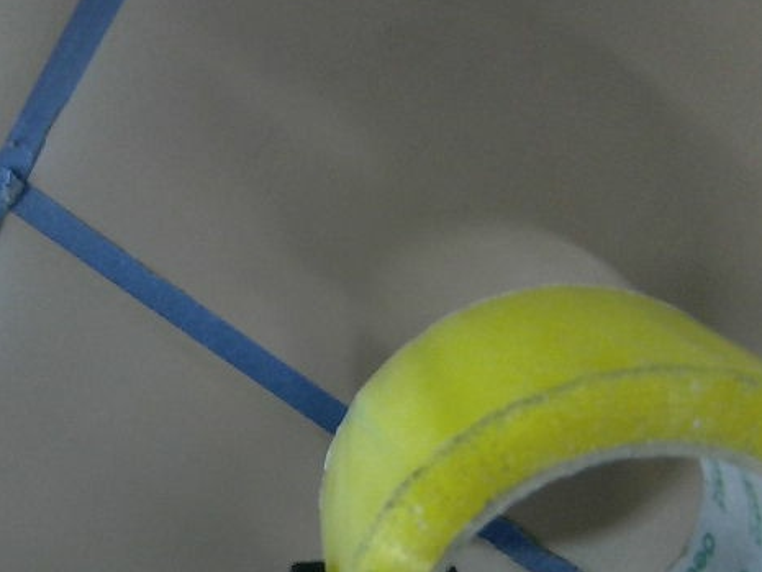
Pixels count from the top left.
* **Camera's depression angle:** 77°
